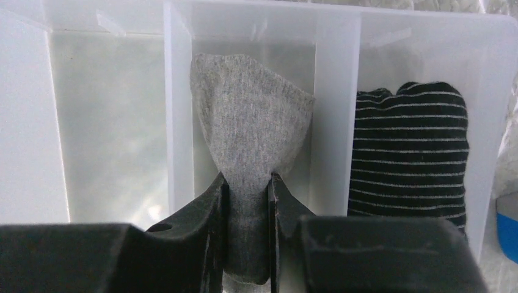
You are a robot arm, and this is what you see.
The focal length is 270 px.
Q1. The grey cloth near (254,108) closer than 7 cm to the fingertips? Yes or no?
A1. yes

